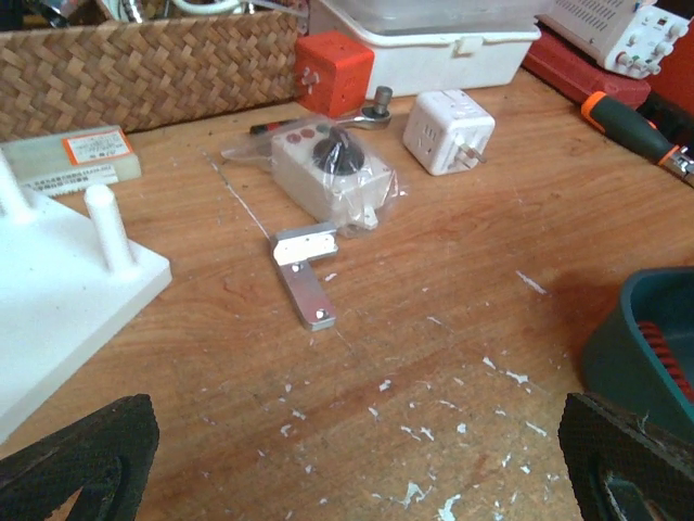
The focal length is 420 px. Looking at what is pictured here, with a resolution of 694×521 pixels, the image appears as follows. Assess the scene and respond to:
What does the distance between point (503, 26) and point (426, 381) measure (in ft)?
1.42

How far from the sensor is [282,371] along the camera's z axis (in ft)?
0.80

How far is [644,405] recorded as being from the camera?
223 mm

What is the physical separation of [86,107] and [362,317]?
257 mm

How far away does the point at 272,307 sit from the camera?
0.27m

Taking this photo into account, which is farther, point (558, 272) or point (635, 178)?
point (635, 178)

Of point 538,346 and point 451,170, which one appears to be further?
point 451,170

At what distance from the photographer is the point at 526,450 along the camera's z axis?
0.783ft

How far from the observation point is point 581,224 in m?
0.40

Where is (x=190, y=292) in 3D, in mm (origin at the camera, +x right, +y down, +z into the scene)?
(-103, 17, 266)

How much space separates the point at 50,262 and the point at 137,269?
48mm

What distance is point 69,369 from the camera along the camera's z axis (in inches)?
8.45

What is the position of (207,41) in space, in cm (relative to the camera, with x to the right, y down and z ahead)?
(-11.7, -17.8, 33.3)

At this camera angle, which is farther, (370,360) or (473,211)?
(473,211)

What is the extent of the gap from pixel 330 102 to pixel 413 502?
345 mm

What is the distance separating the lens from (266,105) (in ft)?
1.38

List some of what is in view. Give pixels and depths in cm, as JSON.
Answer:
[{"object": "white block", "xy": [54, 294], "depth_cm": 22.9}, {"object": "worktop", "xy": [433, 358], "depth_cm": 26.7}]

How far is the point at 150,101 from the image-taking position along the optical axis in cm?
33.5
